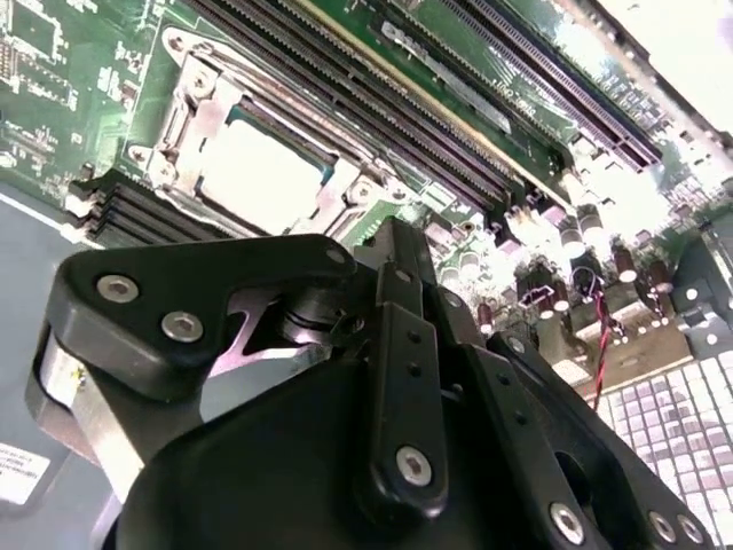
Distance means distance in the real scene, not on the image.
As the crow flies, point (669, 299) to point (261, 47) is 0.183 meters.
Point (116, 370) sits 0.072 meters from the camera.
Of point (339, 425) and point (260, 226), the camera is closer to point (339, 425).
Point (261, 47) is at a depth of 0.146 meters.
